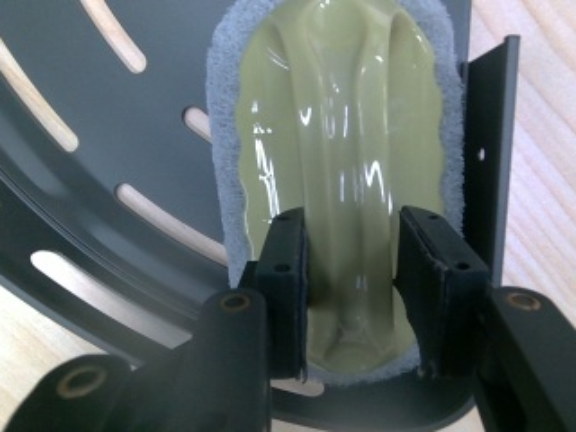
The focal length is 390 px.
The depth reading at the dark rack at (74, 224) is 0.162 m.
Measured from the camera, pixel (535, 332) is 0.058 m away.
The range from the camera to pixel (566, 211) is 0.144 m.
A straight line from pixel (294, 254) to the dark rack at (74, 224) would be 0.119 m long.
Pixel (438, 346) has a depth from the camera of 0.074 m.
